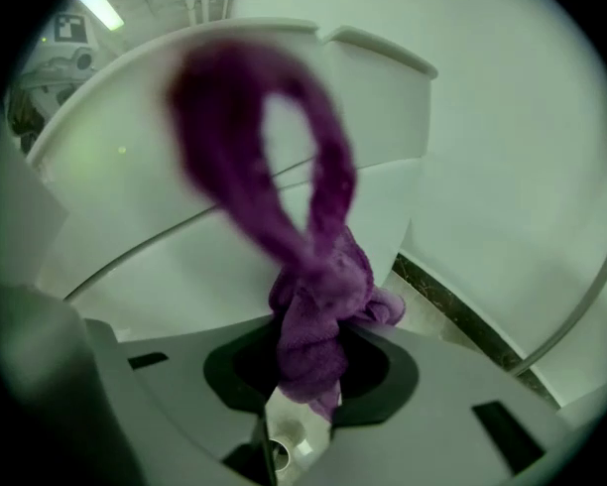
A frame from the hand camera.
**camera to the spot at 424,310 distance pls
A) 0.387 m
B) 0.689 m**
A)

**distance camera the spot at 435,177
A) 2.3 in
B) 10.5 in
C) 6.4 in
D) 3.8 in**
B)

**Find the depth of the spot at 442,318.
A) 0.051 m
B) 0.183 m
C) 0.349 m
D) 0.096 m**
C)

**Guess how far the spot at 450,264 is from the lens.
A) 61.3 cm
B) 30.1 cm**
B)

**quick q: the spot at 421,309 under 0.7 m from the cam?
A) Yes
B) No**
A)

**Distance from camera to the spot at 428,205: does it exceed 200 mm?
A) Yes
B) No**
A)

